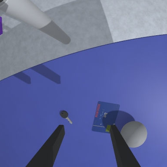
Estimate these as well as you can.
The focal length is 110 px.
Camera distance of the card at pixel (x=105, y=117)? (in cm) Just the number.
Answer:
26.6
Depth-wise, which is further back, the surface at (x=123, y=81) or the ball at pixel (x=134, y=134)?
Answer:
surface at (x=123, y=81)
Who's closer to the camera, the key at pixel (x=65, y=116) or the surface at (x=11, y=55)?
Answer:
key at pixel (x=65, y=116)
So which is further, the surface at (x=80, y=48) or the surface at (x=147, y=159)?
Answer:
surface at (x=80, y=48)
